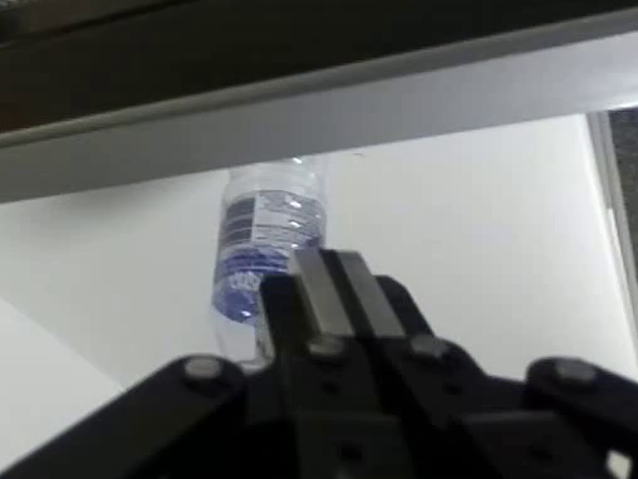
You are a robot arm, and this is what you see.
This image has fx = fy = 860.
1. The point at 333,377 from the point at 479,203, distance, in inches? Round it.
22
2. camera to the point at 4,99 distance pls
Answer in inches. Round it.
8
3. Quick one: the point at 304,24 or the point at 582,248, which is farther out from the camera?
point at 582,248
4. Camera distance of the point at 333,377, in inches? Round it.
5
5. From the camera's point of view, is the point at 479,203 or the point at 288,372 farther away?
point at 479,203
